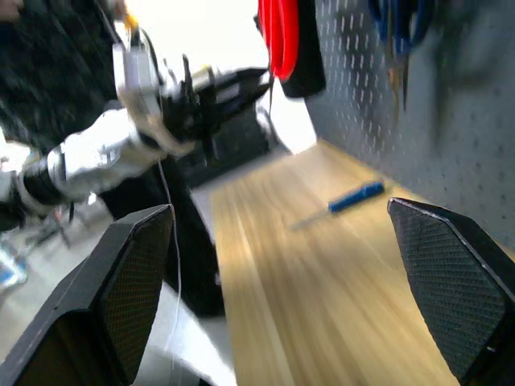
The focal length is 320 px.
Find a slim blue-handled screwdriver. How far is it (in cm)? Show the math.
Pixel: (368, 190)
Opposite edges: (291, 226), (383, 184)
Apparent size = √((383 - 291)² + (226 - 184)²) = 101 px
Physical size ≈ 14.9 cm
Distance from the camera = focal length · physical size / apparent size = 320 · 14.9 / 101 = 47.2 cm
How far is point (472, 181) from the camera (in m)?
0.303
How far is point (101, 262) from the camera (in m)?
0.066
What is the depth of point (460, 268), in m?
0.069
